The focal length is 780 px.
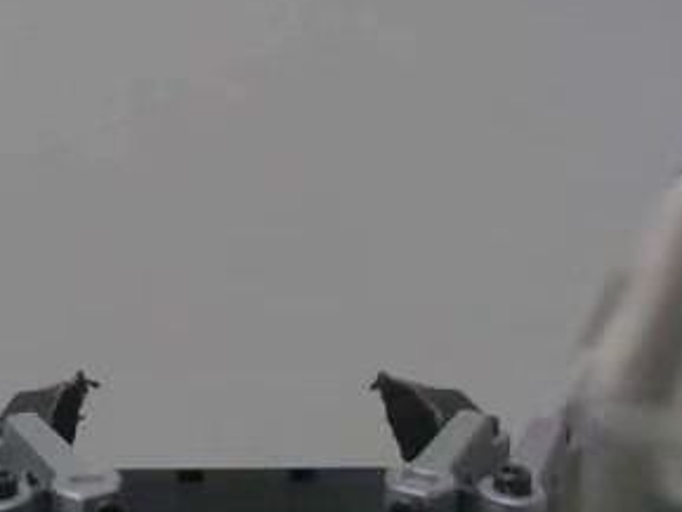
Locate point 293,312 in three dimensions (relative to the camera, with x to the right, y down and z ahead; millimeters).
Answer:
(-34, 38, 539)

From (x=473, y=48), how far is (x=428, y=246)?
0.148 m

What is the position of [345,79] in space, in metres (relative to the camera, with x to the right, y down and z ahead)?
(0.001, -0.125, 0.555)

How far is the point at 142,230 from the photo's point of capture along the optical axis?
1.666 feet

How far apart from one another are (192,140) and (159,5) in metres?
0.095

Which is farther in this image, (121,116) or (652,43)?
(652,43)

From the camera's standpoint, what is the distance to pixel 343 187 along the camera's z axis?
55.1cm

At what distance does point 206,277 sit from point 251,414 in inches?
3.83

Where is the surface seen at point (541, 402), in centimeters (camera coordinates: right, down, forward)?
(13.5, 10.1, 58.5)

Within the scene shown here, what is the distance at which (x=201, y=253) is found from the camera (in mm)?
521

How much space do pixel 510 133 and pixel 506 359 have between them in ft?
0.526

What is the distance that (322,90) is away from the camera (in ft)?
1.801

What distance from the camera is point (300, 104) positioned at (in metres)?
0.544

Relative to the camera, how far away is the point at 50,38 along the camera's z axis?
48.8 cm

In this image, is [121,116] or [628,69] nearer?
[121,116]

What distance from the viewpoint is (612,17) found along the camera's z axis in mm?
609

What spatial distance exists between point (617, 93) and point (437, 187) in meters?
0.152

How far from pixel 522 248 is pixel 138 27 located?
311 mm

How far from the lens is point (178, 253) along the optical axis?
0.515m

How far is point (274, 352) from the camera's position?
21.07 inches
